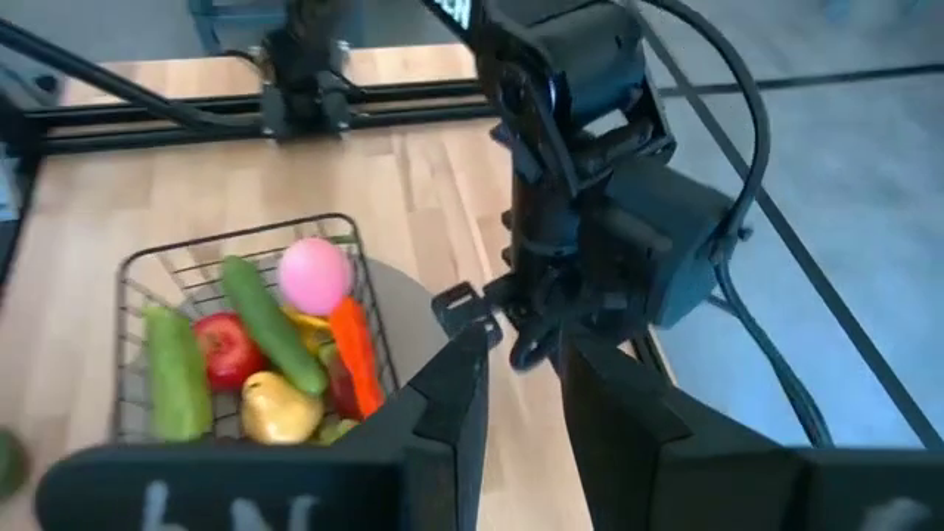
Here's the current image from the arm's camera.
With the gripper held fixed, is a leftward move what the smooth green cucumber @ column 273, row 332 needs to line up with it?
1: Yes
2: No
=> 2
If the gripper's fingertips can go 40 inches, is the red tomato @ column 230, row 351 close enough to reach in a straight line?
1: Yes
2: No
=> 1
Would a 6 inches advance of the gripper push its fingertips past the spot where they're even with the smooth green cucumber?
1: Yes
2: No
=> 2
